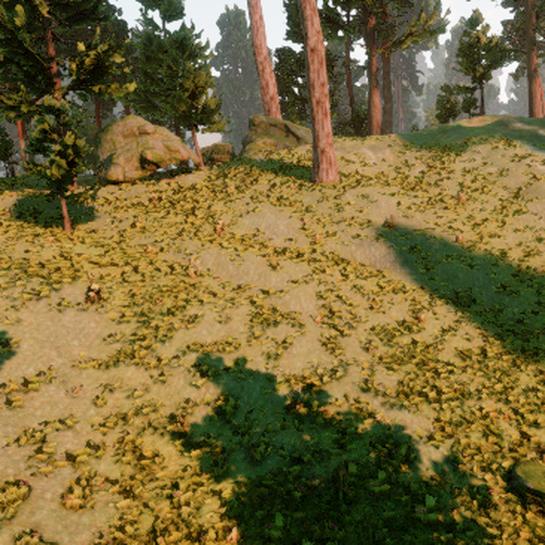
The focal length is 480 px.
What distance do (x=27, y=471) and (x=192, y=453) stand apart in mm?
3813

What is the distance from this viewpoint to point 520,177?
2905 centimetres

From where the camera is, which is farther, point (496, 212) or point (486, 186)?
point (486, 186)

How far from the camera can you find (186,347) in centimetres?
1536

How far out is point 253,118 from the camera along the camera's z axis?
43645 mm

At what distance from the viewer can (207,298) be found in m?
17.5

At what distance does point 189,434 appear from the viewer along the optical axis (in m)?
13.2

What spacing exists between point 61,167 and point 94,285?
24.7 ft

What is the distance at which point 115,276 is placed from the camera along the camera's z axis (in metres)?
18.8

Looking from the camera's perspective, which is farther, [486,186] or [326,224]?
[486,186]

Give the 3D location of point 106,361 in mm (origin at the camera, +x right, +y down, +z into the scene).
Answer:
(-5161, 2754, 15080)

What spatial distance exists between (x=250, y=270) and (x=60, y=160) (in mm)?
9854

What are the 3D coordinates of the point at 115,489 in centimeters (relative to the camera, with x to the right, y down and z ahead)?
(-370, 511, 1147)

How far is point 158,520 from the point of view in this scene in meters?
10.9

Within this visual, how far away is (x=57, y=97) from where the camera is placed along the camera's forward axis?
28076 millimetres

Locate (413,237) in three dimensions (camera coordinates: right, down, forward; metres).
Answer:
(7.23, -1.80, 24.18)

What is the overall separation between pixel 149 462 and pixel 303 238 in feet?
45.5

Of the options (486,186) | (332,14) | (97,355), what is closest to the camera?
(97,355)

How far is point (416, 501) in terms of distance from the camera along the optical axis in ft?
38.4

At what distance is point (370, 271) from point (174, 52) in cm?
3366

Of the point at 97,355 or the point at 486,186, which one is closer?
the point at 97,355

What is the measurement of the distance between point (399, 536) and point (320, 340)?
274 inches

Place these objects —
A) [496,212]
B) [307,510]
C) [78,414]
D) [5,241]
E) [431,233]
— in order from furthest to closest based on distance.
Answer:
[496,212] → [431,233] → [5,241] → [78,414] → [307,510]
